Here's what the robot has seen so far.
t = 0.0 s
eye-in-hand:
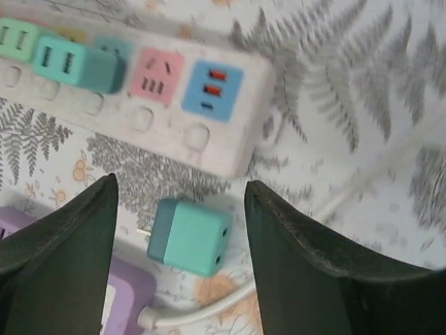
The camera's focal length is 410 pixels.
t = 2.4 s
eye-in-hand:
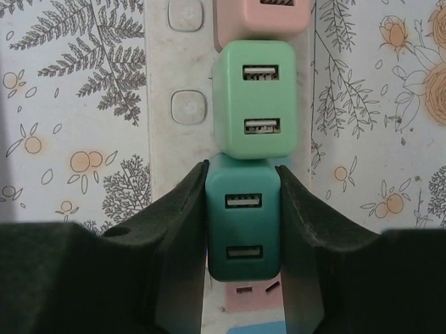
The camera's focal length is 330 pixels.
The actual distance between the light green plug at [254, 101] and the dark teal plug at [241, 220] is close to 4.0cm.
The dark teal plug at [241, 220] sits 11.3cm from the camera.
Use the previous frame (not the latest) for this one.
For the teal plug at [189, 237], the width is 4.9cm.
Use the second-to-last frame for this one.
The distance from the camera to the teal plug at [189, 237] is 25.2cm.
